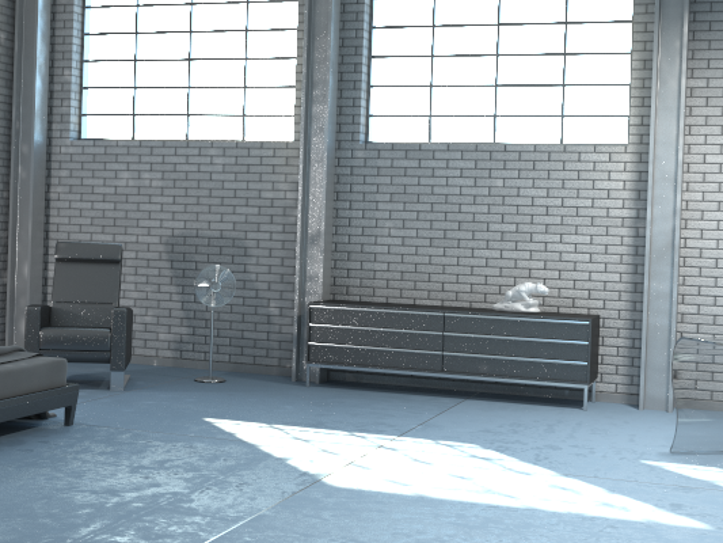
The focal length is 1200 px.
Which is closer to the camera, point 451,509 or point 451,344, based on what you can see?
point 451,509

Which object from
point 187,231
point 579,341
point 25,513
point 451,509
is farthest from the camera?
point 187,231

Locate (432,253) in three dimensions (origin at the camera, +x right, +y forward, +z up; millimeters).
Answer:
(578, 9904, 152)

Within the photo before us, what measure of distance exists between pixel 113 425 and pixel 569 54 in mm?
4732

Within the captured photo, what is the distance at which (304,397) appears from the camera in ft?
29.9

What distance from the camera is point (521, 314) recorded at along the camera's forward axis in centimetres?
920

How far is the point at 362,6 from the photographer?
10.0m

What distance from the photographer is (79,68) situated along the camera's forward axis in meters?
11.0

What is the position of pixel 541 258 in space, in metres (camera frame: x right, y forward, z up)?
(1.43, 9.63, 0.10)

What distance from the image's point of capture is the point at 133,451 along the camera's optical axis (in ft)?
22.1

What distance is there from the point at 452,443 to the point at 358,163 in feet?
11.0

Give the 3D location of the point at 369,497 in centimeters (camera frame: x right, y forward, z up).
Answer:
(4, 585, -109)

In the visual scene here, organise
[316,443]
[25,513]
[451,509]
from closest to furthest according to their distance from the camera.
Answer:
[25,513], [451,509], [316,443]

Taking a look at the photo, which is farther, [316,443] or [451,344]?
[451,344]

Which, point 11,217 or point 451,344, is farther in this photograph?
point 11,217

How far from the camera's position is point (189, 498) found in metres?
5.66

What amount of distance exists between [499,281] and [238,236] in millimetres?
2328

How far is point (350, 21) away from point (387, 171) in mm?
1312

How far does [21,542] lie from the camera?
4.79m

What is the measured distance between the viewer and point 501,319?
9213 millimetres

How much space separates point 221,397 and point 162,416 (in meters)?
1.01

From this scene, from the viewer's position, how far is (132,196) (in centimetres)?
1074

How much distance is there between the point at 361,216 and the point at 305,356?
1290mm
